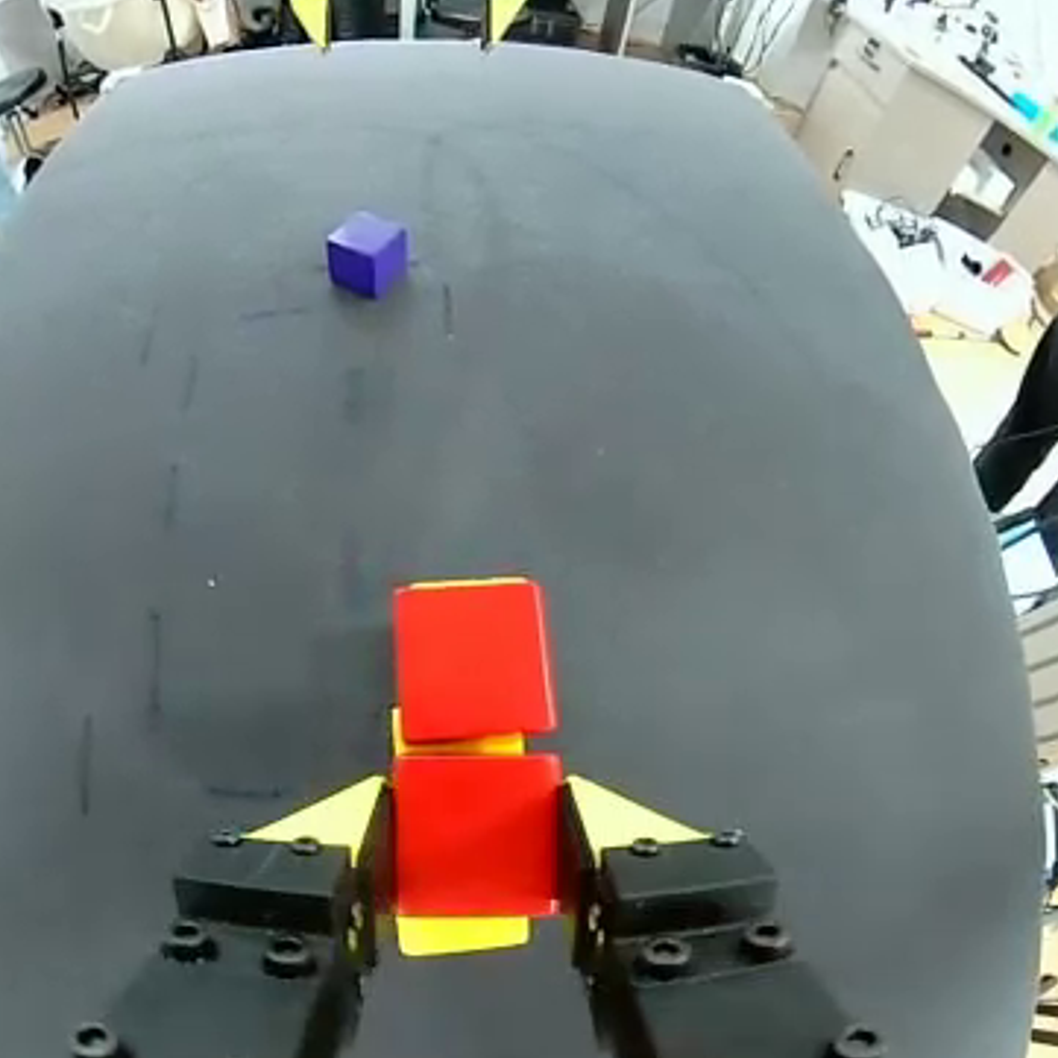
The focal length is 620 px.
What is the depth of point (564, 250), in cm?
33.3
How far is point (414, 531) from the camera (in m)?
0.26
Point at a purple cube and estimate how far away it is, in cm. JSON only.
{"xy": [370, 244], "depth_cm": 28.0}
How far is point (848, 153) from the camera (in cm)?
132.2
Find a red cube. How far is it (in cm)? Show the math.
Location: (467, 640)
Edge pixels: (466, 581), (479, 735)
Span in the image = √((479 - 466)² + (735 - 581)²) = 155 px
True span ≈ 3.1 cm
Depth = focal length · true span / span in the image = 620 · 3.1 / 155 = 12.4 cm
